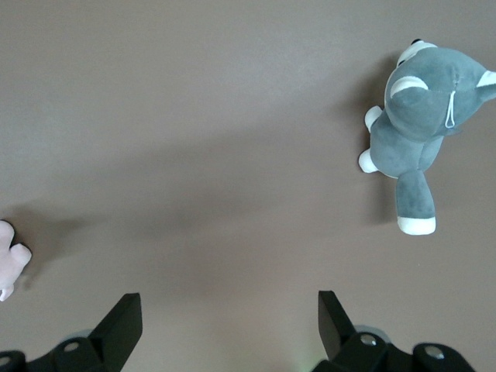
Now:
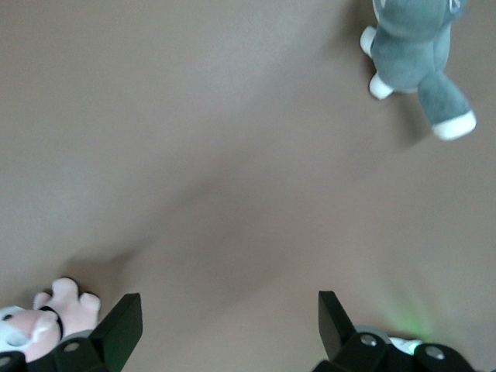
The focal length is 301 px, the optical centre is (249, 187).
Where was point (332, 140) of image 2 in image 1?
[308, 192]
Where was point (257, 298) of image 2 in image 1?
[185, 309]
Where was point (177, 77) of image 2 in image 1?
[189, 79]
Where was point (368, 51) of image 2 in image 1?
[369, 127]
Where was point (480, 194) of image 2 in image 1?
[420, 290]
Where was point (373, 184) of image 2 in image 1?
[330, 245]
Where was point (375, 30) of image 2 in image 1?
[381, 112]
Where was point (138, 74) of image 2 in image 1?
[154, 61]
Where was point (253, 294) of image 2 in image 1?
[182, 304]
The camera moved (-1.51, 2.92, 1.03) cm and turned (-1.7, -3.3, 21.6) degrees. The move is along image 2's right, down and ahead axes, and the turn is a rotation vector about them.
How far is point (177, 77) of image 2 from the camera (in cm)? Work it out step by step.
Same point in image 1: (189, 79)
Lens distortion: small
With the camera's turn undone = (189, 79) rotated by (1.7, 3.3, -21.6) degrees = (169, 97)
Parallax in y = 97 - 77 = 20 px
Pixels from centre = 97 - 187 = -90 px
Depth = (focal length × move down - pixels from centre × move ahead) / parallax = (301 × 2.92 - (-90) × 1.03) / 20 = (878.92 - (-92.7)) / 20 = 971.62 / 20 = 48.6 cm
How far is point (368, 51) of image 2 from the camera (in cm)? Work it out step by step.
Same point in image 1: (369, 127)
Lens distortion: small
With the camera's turn undone = (369, 127) rotated by (1.7, 3.3, -21.6) degrees = (357, 72)
Parallax in y = 72 - 51 = 21 px
Pixels from centre = 72 - 187 = -115 px
Depth = (focal length × move down - pixels from centre × move ahead) / parallax = (301 × 2.92 - (-115) × 1.03) / 21 = (878.92 - (-118.45)) / 21 = 997.37 / 21 = 47.5 cm
